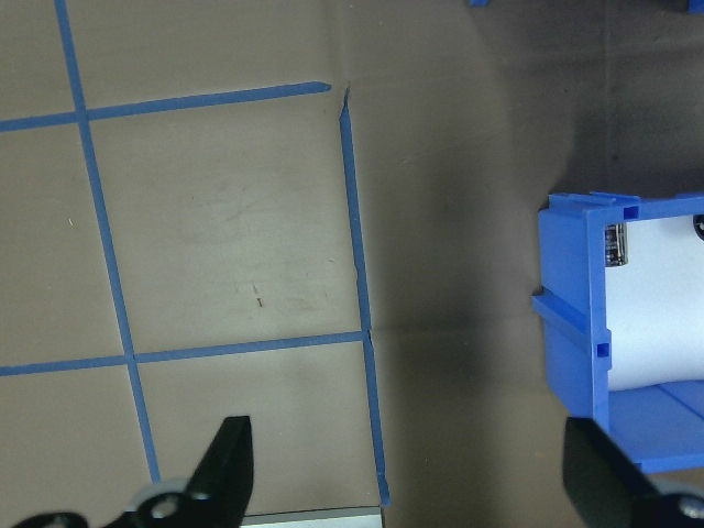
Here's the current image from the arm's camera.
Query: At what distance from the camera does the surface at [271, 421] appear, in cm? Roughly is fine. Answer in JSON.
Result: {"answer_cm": 52}
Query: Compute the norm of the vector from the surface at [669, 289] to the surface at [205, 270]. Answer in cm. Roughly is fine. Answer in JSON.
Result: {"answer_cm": 45}
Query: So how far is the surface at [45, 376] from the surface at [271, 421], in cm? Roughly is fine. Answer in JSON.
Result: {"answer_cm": 23}
